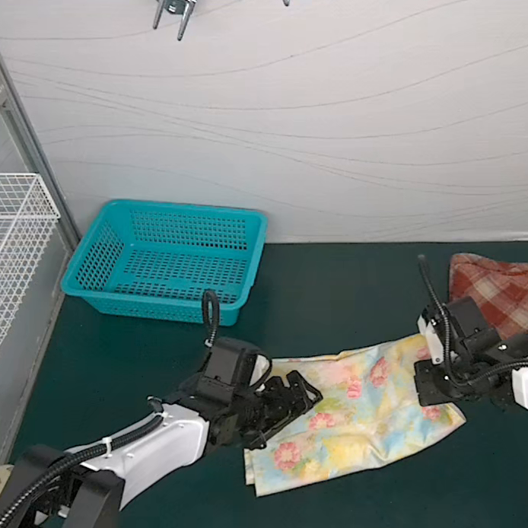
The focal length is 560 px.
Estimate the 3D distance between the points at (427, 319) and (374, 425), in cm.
27.8
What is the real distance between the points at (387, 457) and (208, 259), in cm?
57.9
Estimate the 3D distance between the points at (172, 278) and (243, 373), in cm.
50.9
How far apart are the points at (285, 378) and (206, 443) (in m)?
0.213
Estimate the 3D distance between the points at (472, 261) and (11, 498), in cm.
94.9
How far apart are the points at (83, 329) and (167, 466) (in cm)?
59.9
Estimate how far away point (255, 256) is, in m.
1.079
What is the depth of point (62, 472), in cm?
48.4
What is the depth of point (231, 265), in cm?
120.5
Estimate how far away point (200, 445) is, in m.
0.634
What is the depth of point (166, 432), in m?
0.586
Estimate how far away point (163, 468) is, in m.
0.573
